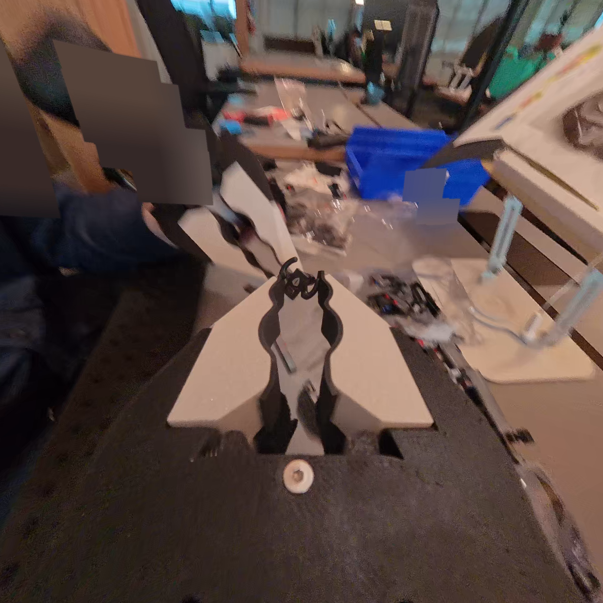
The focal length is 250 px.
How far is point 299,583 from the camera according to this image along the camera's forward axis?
0.038 meters

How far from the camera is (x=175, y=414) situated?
0.210 ft

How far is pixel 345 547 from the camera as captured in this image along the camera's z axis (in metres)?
0.041

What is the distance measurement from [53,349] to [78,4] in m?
0.582

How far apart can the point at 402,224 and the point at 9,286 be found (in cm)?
61.2

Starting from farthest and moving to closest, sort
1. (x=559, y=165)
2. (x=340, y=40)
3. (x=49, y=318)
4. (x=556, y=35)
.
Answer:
(x=340, y=40) > (x=556, y=35) > (x=49, y=318) > (x=559, y=165)

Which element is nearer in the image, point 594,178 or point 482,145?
point 594,178

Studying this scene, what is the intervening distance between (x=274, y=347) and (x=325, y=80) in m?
1.925

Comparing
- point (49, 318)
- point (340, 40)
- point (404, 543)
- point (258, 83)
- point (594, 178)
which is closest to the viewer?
point (404, 543)

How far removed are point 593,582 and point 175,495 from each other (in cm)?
29.4

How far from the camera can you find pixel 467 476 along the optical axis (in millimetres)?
53

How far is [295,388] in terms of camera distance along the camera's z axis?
0.274 metres

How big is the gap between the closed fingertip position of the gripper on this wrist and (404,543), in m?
0.125

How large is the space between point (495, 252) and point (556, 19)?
21.472 ft

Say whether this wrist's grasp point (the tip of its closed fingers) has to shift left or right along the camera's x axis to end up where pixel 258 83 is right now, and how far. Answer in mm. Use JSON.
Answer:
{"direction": "left", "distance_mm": 244}

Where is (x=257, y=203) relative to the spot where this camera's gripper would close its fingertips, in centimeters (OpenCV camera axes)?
(-3.2, -5.6, 3.1)

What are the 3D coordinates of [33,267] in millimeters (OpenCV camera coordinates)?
(-349, -44, 330)

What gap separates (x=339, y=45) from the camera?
4.123 meters

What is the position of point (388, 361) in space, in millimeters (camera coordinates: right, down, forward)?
(28, 19, 80)

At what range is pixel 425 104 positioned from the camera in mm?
4024

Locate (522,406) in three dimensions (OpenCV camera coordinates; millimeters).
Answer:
(243, 115, 277)

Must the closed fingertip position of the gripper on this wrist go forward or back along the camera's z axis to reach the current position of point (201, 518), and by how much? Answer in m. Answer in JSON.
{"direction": "back", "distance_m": 0.109}

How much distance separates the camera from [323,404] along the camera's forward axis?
0.251 m

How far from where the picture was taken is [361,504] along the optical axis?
0.046 meters

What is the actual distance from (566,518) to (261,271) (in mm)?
278

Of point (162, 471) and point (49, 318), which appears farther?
point (49, 318)

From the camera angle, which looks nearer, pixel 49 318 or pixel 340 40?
pixel 49 318
